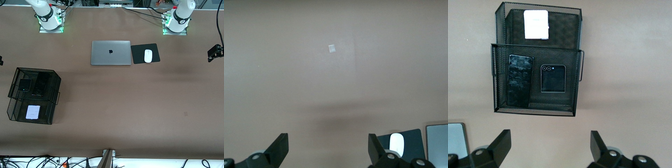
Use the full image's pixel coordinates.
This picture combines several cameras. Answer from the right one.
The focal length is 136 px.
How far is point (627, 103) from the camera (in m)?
0.569
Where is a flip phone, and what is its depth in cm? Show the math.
Position in the image: (553, 78)
Edge pixels: (553, 65), (553, 92)
Size in the image = 92 - 65 = 27 px
Physical size: about 7.8 cm
Depth = focal length * physical size / size in the image = 136 * 7.8 / 27 = 39.3 cm
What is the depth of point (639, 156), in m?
0.099
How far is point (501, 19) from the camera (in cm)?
41.3
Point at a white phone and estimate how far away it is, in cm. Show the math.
Position in the image: (536, 24)
Edge pixels: (524, 24), (548, 24)
Size in the image = 548 - 524 = 24 px
Physical size: about 7.5 cm
Depth = focal length * physical size / size in the image = 136 * 7.5 / 24 = 42.5 cm
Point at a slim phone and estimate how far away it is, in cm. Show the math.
Position in the image: (520, 81)
Edge pixels: (517, 107), (521, 56)
Size in the image = sqrt((521 - 517)^2 + (107 - 56)^2) = 51 px
Physical size: about 15.5 cm
Depth = focal length * physical size / size in the image = 136 * 15.5 / 51 = 41.3 cm
